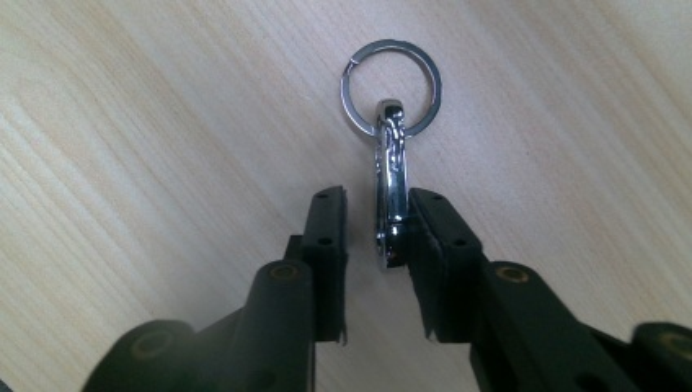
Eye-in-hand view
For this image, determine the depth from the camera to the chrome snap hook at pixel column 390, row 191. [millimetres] 89mm.
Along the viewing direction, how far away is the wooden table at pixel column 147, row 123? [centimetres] 10.8cm.
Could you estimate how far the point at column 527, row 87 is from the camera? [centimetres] 10.8cm.
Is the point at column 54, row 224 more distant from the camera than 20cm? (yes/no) No.
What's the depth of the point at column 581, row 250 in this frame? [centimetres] 11.7cm.
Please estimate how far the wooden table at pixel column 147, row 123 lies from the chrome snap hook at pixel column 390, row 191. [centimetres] 7.7cm.
